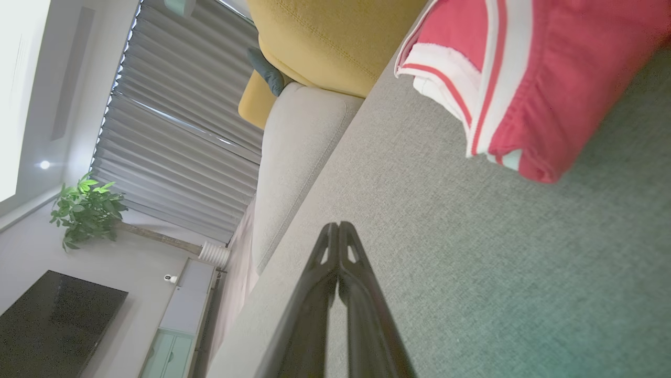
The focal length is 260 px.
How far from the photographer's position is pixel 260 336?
33.8 centimetres

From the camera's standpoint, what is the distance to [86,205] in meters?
2.719

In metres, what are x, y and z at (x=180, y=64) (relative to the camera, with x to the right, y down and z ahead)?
(-1.871, -1.752, 3.051)

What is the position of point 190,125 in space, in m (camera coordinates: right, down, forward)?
(-1.901, -1.098, 3.347)

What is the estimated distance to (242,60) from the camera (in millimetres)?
3183

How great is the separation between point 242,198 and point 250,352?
3823 millimetres

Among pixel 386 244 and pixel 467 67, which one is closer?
pixel 467 67

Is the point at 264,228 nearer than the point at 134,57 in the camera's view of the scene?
Yes

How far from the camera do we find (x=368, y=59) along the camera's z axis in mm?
485

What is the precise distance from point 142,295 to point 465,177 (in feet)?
11.249

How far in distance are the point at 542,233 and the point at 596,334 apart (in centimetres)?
4.3

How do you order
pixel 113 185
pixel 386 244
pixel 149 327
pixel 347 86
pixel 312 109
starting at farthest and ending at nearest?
pixel 113 185, pixel 149 327, pixel 312 109, pixel 347 86, pixel 386 244

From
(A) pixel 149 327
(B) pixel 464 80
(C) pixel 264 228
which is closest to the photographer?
(B) pixel 464 80

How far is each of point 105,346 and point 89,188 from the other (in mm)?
1799

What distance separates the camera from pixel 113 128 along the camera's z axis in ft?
10.353

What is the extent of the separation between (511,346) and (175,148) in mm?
4076

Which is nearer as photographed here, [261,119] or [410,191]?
[410,191]

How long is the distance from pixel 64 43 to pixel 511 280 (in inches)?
152.66

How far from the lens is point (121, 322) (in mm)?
2347

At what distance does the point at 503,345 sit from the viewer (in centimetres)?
11.3

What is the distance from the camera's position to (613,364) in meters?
0.085

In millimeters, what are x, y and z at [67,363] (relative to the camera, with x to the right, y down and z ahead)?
(-2042, 1172, 1839)

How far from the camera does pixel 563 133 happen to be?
0.092m
